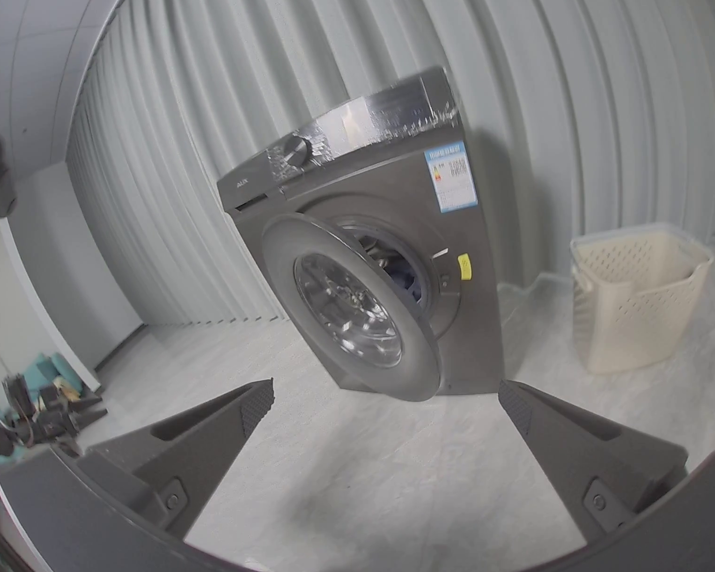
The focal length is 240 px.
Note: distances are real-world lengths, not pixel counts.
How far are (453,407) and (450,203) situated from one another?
626 millimetres

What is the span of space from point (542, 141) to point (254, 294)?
69.69 inches

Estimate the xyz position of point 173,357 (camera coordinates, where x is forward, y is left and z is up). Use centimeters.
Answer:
(185.8, 162.4, -66.2)

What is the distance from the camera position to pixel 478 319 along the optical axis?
0.51 m

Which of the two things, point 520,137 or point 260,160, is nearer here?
point 260,160

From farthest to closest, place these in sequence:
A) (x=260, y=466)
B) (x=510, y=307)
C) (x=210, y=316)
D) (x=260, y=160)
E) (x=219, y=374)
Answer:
(x=210, y=316), (x=219, y=374), (x=510, y=307), (x=260, y=466), (x=260, y=160)

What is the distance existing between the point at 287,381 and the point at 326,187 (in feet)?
3.15

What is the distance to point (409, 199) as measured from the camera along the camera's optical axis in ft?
1.36

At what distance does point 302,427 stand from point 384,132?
3.195ft

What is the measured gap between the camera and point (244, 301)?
171.3cm

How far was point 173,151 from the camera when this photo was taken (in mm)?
1154

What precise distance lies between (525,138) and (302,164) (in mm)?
834

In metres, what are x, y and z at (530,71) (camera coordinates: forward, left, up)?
(0.521, -0.592, 0.738)

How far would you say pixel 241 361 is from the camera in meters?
1.41

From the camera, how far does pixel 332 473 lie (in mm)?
663

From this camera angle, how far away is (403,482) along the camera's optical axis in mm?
563

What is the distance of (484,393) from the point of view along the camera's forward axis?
65.6cm

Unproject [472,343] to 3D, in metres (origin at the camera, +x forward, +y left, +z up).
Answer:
(0.558, -0.279, -0.146)

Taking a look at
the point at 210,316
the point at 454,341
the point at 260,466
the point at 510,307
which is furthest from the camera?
the point at 210,316

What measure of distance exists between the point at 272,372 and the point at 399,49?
153.3 cm

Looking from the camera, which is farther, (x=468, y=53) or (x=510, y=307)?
(x=510, y=307)

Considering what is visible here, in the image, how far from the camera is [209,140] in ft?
3.51

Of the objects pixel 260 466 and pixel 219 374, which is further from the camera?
pixel 219 374
